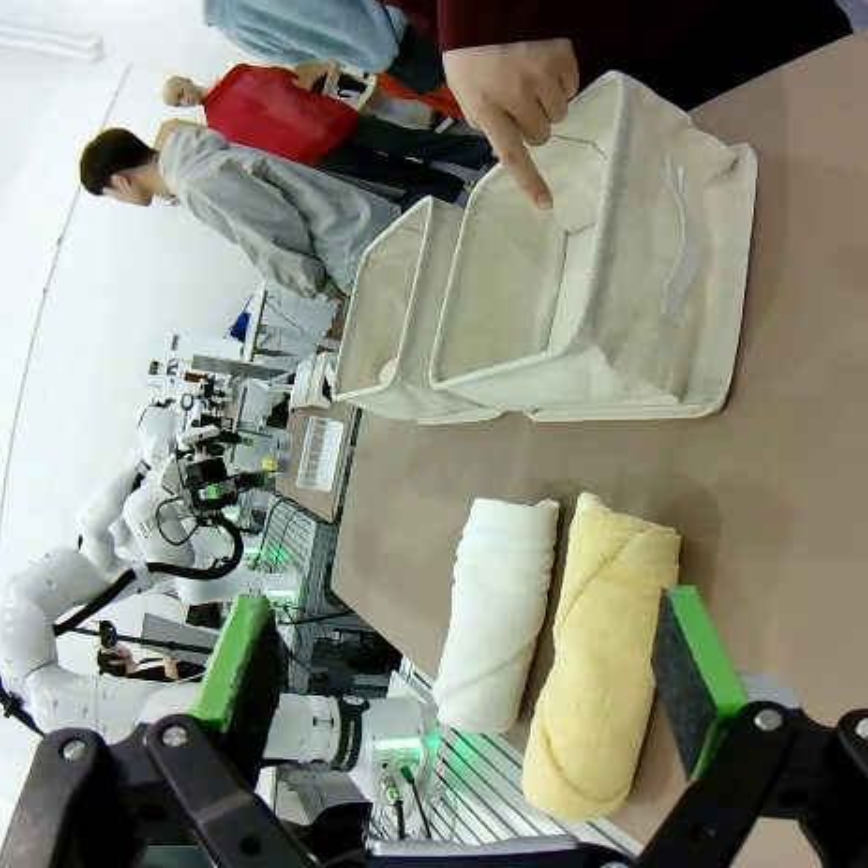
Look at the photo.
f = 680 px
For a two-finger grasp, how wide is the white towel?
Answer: The white towel is approximately 0.082 metres in width.
